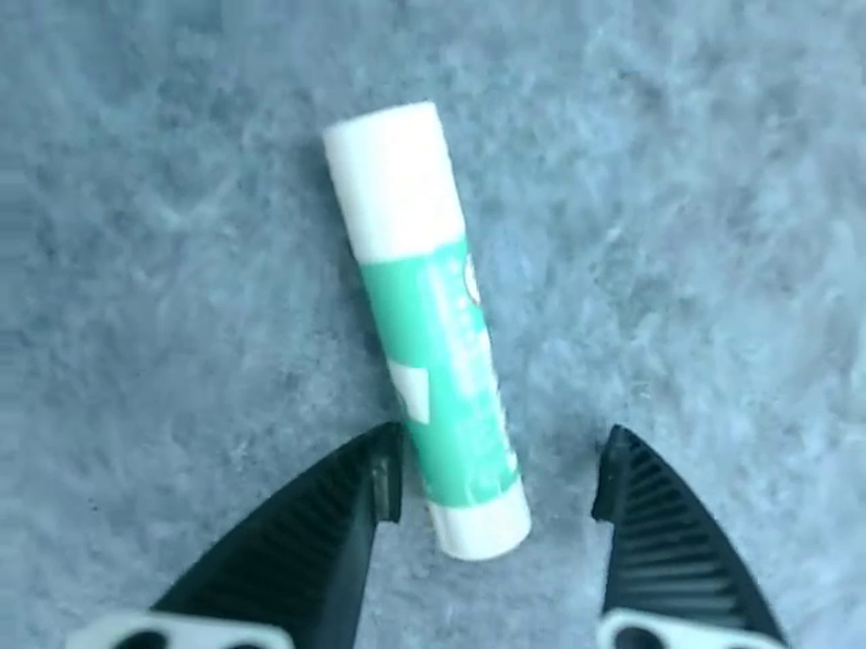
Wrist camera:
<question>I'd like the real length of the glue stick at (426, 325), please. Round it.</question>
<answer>I'd say 8 cm.</answer>
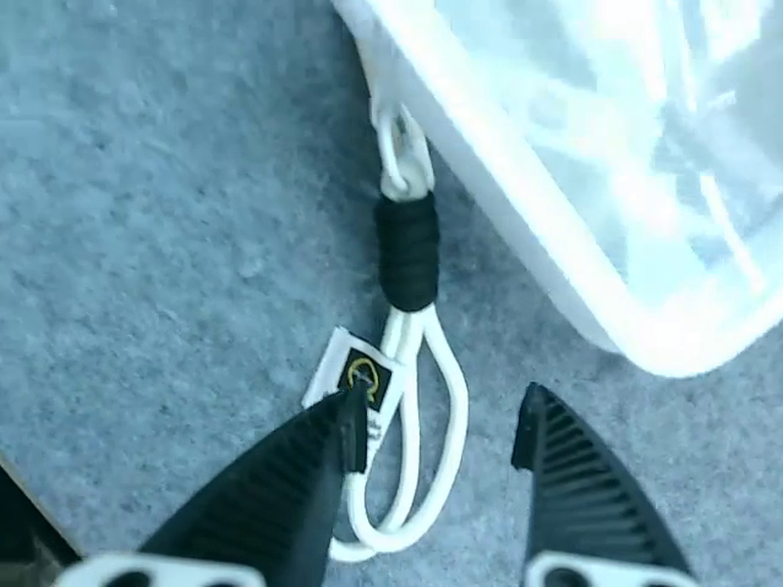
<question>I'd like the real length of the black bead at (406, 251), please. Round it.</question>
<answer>I'd say 3 cm.</answer>
